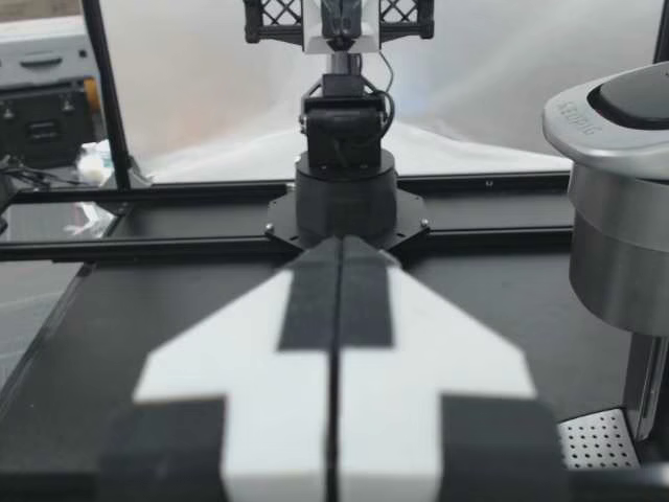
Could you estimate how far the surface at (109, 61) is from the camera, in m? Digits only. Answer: 0.930
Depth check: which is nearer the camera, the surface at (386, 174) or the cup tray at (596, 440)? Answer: cup tray at (596, 440)
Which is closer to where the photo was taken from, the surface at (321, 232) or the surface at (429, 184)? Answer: surface at (321, 232)
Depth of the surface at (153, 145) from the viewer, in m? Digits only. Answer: 1.026
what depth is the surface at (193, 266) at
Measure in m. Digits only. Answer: 0.785
